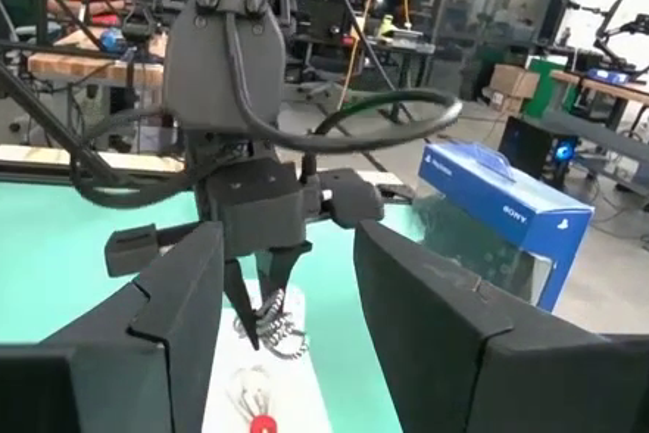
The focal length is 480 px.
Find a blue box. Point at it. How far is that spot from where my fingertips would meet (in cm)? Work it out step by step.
Where the fingertips would meet: at (301, 247), depth ~ 10.9 cm
Blue box: at (537, 217), depth ~ 41.2 cm
Forward = object depth - fingertip depth = 41.2 - 10.9 = 30.3 cm
Right of the fingertips ~ 23.4 cm
Down from the fingertips ~ 2.6 cm
Straight-line distance = sqrt(forward**2 + right**2 + down**2) = sqrt(30.3**2 + 23.4**2 + 2.6**2) = 38.4 cm
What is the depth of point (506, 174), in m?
0.483
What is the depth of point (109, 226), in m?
0.651
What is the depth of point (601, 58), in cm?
339.0
